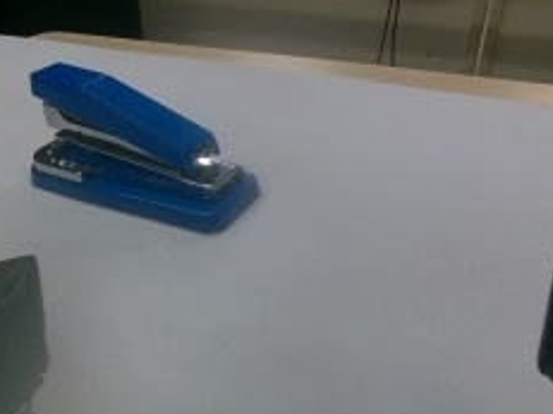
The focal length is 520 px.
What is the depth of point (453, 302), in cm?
20.6
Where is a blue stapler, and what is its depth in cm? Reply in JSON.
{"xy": [130, 159], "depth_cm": 27.4}
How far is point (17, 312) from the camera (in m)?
0.080
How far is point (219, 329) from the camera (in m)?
0.203
